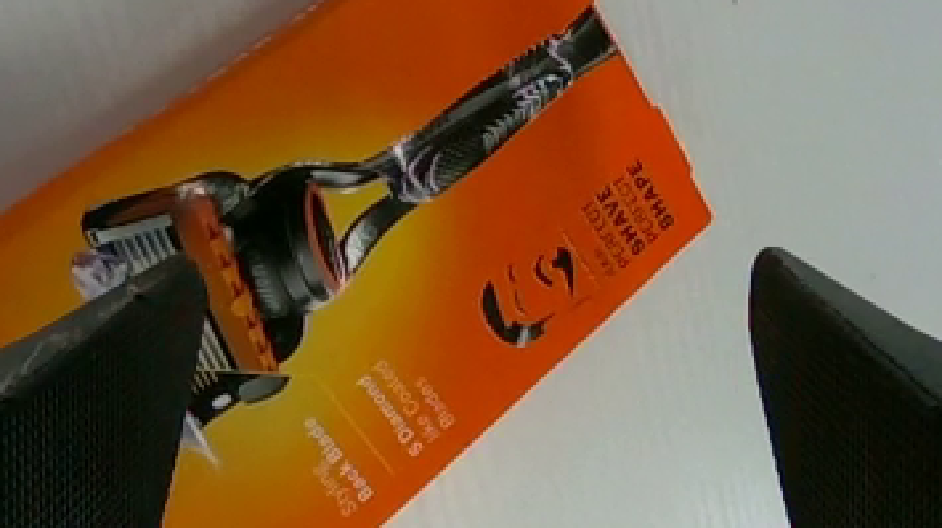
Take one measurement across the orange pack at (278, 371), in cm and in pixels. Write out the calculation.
Real span ~ 9.8 cm
Edges: (99, 153), (392, 510)
Apparent span = sqrt((392 - 99)**2 + (510 - 153)**2) = 462 px
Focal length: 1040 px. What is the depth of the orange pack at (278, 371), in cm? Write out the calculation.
Distance from the camera = focal length * real span / apparent span = 1040 * 9.8 / 462 = 22.1 cm
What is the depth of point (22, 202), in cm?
19.6
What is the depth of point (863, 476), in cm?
10.3
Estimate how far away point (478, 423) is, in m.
0.234
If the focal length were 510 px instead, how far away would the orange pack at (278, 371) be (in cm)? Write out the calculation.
Distance from the camera = focal length * real span / apparent span = 510 * 9.8 / 462 = 10.8 cm
